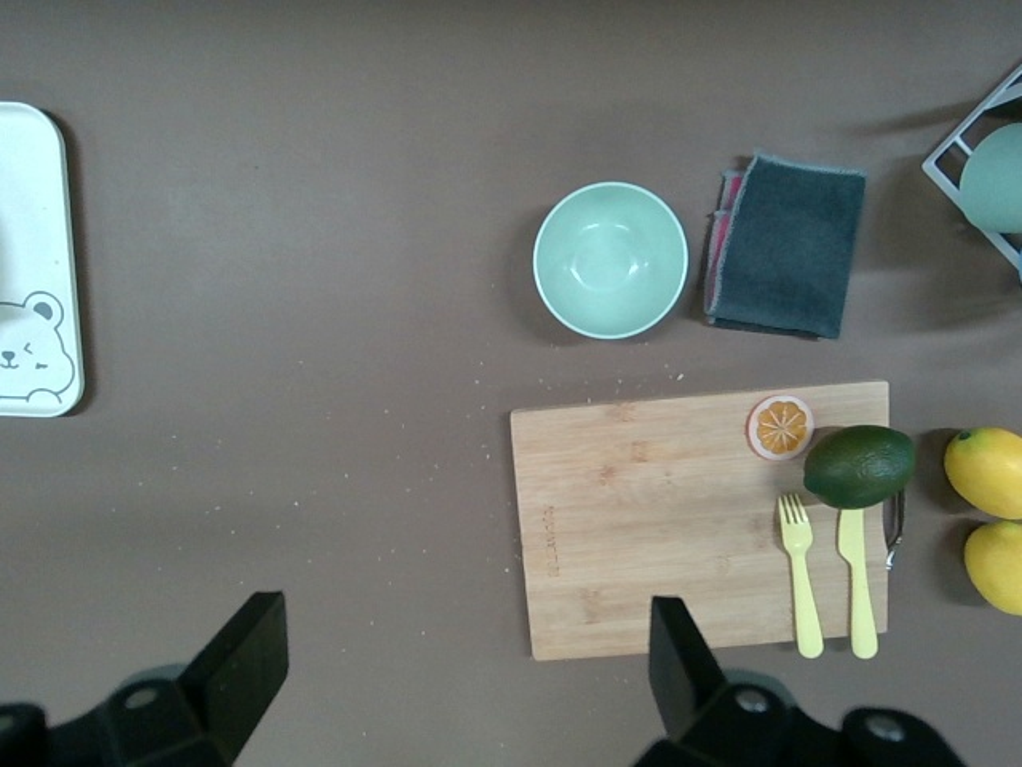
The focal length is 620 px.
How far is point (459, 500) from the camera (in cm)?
56.6
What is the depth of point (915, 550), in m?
0.564
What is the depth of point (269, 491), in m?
0.568
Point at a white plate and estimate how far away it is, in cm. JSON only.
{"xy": [40, 334], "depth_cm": 54.6}
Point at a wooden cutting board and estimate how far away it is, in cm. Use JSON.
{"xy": [647, 499], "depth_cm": 54.7}
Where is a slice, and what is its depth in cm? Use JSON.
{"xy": [778, 427], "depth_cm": 53.1}
